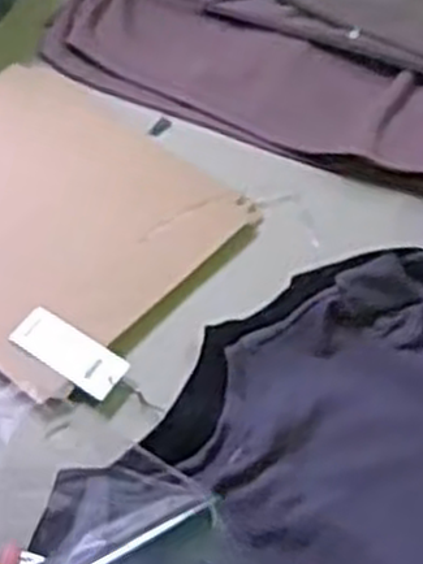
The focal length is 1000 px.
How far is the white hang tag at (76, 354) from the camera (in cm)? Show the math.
Opposite edges: (21, 321), (116, 384)
Real size ≈ 8.8 cm
Size in pixels = √((116 − 21)² + (384 − 321)²) = 114 px
Distance from the camera = focal length × real size / size in pixels = 1000 × 8.8 / 114 = 77.2 cm
